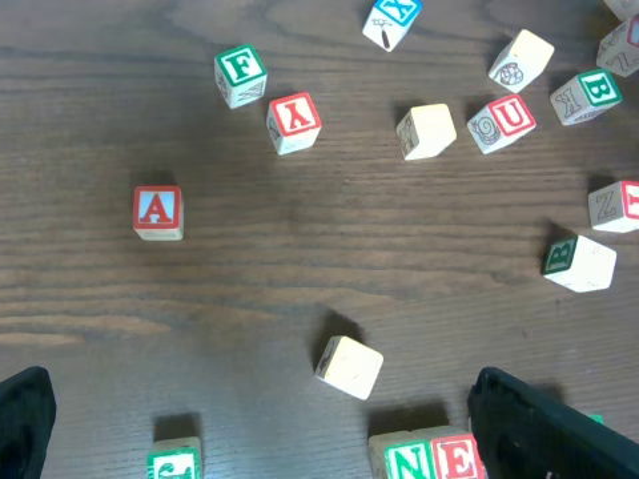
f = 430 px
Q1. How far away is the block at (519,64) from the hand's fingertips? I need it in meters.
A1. 0.366 m

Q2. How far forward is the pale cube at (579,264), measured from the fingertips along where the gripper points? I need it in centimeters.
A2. 19.2 cm

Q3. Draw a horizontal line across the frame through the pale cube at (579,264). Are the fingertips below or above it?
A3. below

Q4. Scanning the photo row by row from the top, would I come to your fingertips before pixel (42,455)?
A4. yes

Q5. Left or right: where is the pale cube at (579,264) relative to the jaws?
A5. right

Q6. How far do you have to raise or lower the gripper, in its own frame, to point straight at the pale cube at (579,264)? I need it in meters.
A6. down: 0.076 m

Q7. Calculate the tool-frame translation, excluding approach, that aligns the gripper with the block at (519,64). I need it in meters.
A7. right: 0.208 m and up: 0.047 m

